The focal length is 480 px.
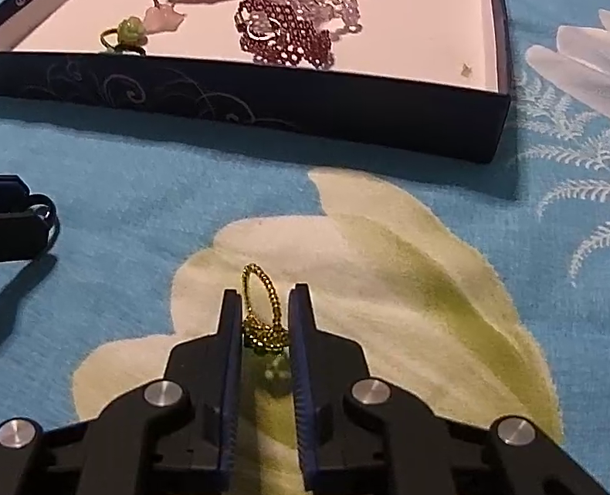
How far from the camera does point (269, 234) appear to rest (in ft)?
0.508

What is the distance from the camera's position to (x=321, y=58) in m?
0.206

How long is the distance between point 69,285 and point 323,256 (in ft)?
0.281

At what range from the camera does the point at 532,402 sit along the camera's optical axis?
115 mm

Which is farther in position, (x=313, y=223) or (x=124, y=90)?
(x=124, y=90)

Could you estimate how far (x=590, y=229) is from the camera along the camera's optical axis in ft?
0.483

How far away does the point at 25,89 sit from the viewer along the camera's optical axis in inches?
8.19

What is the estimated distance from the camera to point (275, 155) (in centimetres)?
17.7

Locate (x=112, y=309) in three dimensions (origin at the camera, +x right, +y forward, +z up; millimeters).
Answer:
(-61, 142, -21)

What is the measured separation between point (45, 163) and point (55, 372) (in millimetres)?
101

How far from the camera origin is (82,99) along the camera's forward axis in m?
0.203

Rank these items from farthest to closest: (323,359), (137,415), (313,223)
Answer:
(313,223), (323,359), (137,415)

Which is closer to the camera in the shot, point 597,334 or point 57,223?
point 597,334

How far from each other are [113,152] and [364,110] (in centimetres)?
10.4

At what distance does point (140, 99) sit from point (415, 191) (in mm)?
124

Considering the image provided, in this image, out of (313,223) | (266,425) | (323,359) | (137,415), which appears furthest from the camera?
(313,223)

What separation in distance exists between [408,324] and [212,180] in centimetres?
8.8

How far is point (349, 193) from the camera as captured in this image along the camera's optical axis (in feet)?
0.534

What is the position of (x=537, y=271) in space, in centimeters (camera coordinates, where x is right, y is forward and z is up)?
(7.5, 13.9, -0.9)

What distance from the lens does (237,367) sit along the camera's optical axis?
9.6 centimetres

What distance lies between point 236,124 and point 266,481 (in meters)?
0.136

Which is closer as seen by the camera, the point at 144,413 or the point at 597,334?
the point at 144,413

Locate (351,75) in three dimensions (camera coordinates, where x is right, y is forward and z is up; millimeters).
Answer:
(17, 153, 58)
